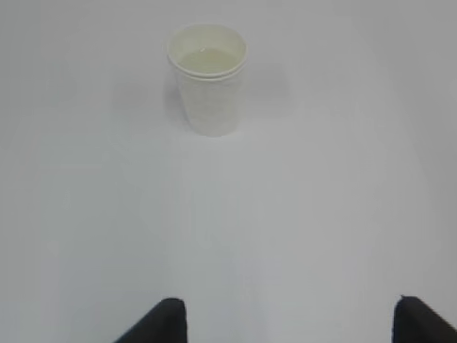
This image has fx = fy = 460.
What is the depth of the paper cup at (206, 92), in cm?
41.4
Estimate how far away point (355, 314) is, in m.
0.362
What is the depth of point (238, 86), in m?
0.417
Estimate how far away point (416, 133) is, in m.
0.472
